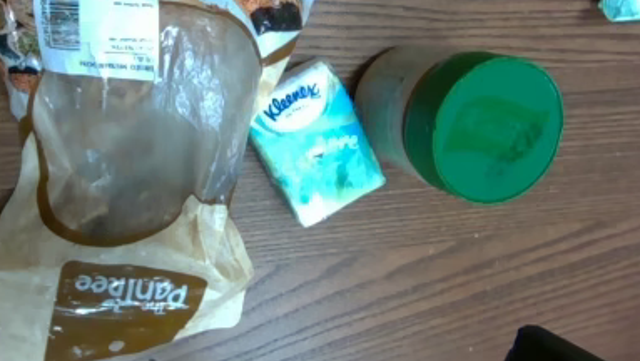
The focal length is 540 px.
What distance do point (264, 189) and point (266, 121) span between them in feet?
0.167

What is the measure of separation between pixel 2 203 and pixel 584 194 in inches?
14.16

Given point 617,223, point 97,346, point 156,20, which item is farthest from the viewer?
point 617,223

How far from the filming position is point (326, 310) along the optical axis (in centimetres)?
34.3

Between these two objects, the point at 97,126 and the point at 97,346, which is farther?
the point at 97,346

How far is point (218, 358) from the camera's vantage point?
32.7 centimetres

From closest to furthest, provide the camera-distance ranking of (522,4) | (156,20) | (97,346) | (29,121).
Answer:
(156,20) → (29,121) → (97,346) → (522,4)

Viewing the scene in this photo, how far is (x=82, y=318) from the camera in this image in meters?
0.250

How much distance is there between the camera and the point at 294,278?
32.9cm

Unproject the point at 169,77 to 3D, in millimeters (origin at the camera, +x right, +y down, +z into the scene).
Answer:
(-65, -44, 225)

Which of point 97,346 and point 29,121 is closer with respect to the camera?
point 29,121

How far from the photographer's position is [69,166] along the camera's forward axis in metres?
0.244

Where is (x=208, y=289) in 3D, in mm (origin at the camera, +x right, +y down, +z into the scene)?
(-55, 54, 264)

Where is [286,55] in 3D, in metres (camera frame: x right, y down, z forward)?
(-0.017, -0.062, 0.267)

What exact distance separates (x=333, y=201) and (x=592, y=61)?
7.72 inches

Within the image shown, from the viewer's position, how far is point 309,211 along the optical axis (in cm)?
28.7

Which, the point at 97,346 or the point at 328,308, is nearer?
the point at 97,346

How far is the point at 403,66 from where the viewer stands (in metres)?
0.274

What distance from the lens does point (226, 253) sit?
10.70 inches

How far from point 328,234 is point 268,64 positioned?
11.6cm

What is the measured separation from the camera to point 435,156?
0.786ft

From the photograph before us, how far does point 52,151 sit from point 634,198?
37.8 cm

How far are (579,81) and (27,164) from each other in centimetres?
32.8
